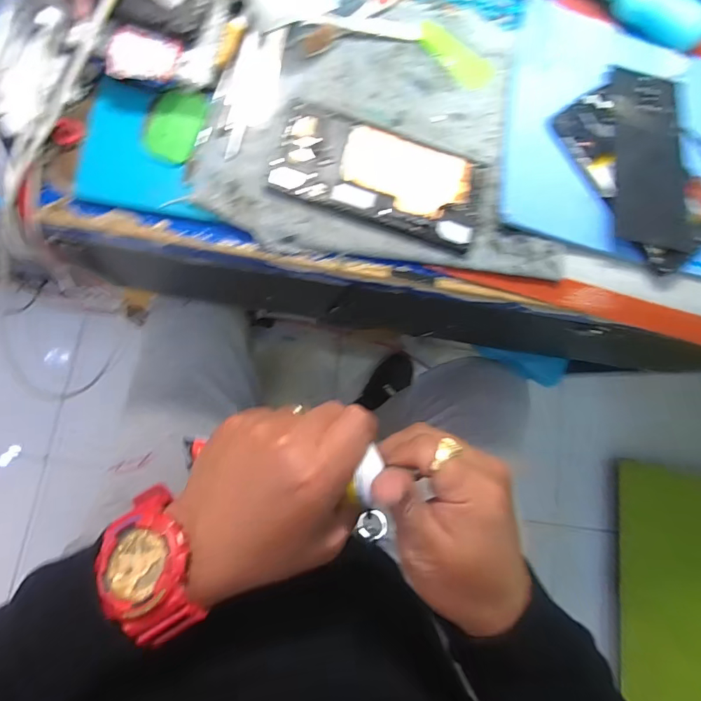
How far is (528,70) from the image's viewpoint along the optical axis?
36.7 cm

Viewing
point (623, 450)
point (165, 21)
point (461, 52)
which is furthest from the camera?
point (623, 450)

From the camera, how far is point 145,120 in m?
0.307

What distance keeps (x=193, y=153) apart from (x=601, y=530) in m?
1.323

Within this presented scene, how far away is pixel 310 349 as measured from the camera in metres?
1.114

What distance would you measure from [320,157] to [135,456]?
1.240 feet

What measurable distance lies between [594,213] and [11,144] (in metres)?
0.440

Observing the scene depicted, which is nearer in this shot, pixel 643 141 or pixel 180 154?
pixel 180 154

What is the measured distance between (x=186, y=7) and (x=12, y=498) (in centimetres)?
181.8

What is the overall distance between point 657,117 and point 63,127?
0.474m

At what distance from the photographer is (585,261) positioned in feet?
1.244

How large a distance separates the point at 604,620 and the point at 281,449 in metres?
1.312

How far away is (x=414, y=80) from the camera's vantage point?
357 mm

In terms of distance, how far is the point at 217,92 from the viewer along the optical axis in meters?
0.318

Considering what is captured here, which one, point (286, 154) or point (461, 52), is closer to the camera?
point (286, 154)

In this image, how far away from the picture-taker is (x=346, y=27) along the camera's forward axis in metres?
0.342

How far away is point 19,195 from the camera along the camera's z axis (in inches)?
11.37

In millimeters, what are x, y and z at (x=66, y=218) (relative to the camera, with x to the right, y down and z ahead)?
(-206, -96, 307)

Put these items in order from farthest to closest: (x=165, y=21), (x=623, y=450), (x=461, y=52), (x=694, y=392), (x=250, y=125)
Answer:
(x=623, y=450), (x=694, y=392), (x=461, y=52), (x=250, y=125), (x=165, y=21)

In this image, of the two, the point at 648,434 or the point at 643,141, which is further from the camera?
the point at 648,434

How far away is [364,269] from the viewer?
13.64 inches

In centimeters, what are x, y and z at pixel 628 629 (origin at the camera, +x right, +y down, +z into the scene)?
(74.3, 73.6, 136.0)

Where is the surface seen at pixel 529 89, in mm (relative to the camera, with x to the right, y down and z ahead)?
(149, -222, 367)
